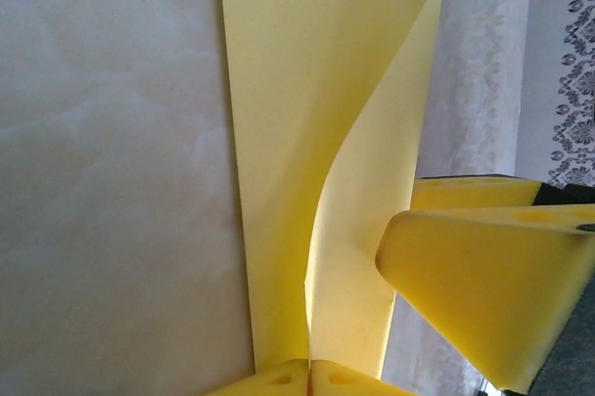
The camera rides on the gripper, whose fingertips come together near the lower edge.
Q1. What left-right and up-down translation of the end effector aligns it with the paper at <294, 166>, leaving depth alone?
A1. I'd say 0.4cm left and 4.6cm up.

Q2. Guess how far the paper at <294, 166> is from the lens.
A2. 9.3cm.

